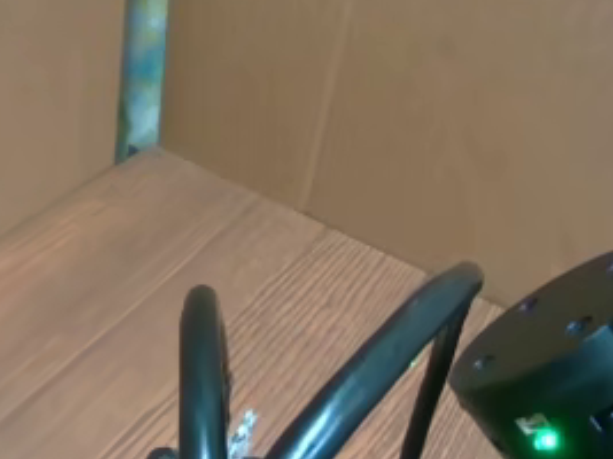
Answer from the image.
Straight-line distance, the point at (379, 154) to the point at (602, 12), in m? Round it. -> Roughly 0.25 m
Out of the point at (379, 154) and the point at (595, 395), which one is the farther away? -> The point at (379, 154)
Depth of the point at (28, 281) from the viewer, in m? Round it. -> Roughly 0.70 m
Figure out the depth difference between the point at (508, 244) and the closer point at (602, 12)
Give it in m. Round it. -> Roughly 0.14 m
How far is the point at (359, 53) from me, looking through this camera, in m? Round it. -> Roughly 0.74 m
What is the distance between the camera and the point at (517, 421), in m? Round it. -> Roughly 0.15 m
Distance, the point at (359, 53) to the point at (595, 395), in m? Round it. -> Roughly 0.63 m
